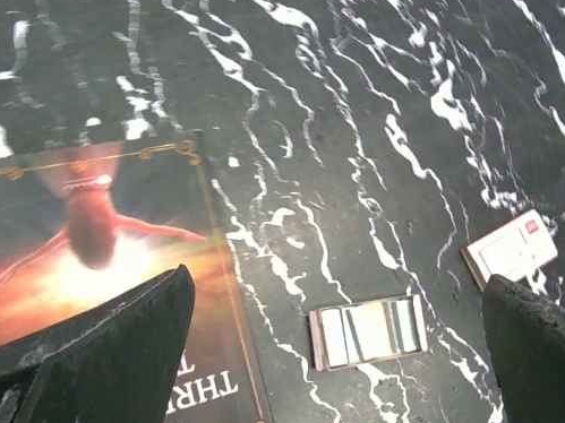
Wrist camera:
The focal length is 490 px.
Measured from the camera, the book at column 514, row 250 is 0.36 m away.
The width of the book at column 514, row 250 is 0.04 m.
